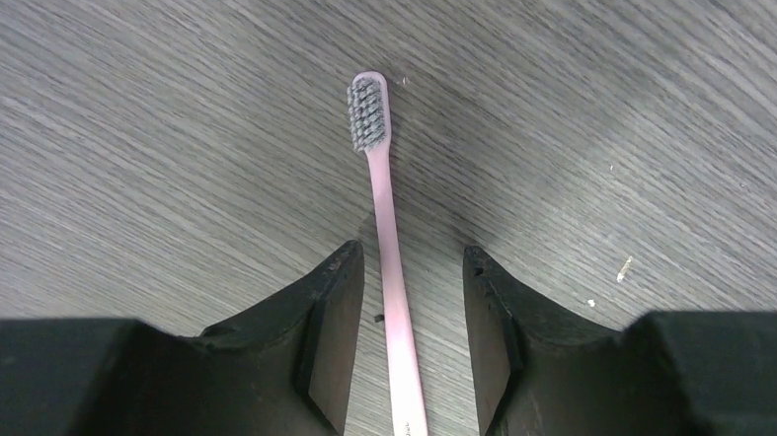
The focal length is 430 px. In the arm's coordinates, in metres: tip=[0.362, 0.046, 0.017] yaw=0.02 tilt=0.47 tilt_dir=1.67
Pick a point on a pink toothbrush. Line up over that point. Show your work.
Pink toothbrush: at (370, 125)
Spot straight below the gripper: (411, 248)
Error right in the picture ~ -0.012 m
Error up in the picture ~ 0.046 m
Picture right, in the arm's axes = (cos(yaw), sin(yaw)) = (cos(0.02), sin(0.02)) = (1.000, 0.020)
Picture up, in the arm's axes = (-sin(yaw), cos(yaw)) = (-0.020, 1.000)
Move = error right * picture right + error up * picture up = -0.012 * (1.000, 0.020) + 0.046 * (-0.020, 1.000) = (-0.013, 0.046) m
New position = tip + move = (0.362, 0.046) + (-0.013, 0.046) = (0.349, 0.092) m
Length of the move = sqrt((-0.013)**2 + 0.046**2) = 0.048 m
Lined up before moving (within 0.02 m)? 0.048 >= 0.02, so no
